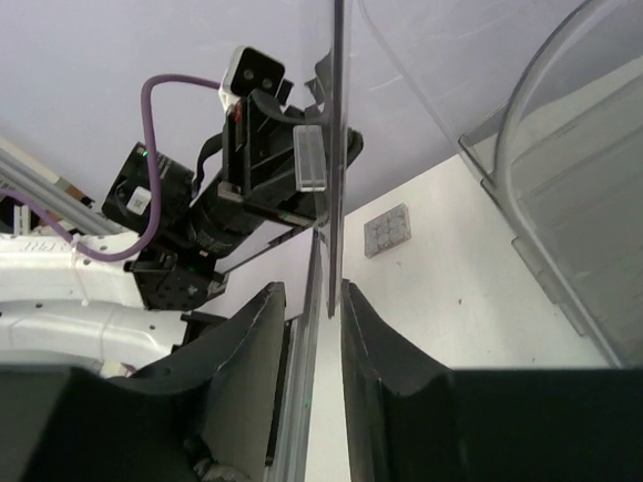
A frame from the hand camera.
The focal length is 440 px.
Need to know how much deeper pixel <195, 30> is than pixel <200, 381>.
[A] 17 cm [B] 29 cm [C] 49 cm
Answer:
[C]
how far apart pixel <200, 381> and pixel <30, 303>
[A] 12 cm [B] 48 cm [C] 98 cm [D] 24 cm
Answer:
[B]
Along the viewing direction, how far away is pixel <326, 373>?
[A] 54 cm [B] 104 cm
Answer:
[A]
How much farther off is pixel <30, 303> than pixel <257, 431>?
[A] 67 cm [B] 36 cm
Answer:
[B]
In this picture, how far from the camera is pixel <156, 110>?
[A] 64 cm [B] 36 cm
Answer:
[A]
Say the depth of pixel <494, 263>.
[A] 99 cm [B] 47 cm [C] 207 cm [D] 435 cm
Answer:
[B]
